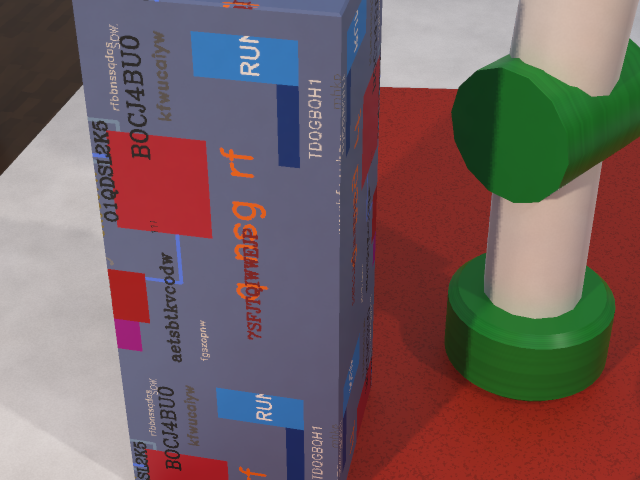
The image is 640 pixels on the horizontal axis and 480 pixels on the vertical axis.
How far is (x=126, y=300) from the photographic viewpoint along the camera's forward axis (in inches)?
15.52

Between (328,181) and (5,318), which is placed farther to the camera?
(5,318)

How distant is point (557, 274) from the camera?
45.8cm

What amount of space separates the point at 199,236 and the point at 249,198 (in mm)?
24

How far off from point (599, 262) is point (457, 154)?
117 millimetres

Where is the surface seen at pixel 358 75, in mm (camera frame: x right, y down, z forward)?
(12, -50, 360)

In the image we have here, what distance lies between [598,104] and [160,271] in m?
0.164

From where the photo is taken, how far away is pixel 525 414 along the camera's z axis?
0.474 m

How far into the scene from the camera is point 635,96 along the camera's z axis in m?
0.427

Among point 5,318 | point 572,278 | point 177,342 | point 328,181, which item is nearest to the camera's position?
point 328,181

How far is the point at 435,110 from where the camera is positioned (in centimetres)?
68.6

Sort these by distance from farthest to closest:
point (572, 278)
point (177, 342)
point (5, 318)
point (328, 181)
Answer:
point (5, 318)
point (572, 278)
point (177, 342)
point (328, 181)

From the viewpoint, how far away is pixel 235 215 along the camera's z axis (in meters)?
0.365

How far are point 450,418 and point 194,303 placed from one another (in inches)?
5.35

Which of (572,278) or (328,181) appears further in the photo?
(572,278)

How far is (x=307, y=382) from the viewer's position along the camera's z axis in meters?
0.398

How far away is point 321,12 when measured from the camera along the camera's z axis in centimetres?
32.1

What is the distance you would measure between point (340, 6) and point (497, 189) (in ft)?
0.445

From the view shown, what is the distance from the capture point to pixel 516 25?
417mm

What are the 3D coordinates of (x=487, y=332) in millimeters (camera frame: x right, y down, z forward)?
(67, 37, 466)

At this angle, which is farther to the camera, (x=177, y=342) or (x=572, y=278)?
(x=572, y=278)

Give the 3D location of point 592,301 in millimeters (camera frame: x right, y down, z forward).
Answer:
(111, 25, 478)

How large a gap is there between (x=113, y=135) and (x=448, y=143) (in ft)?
1.070
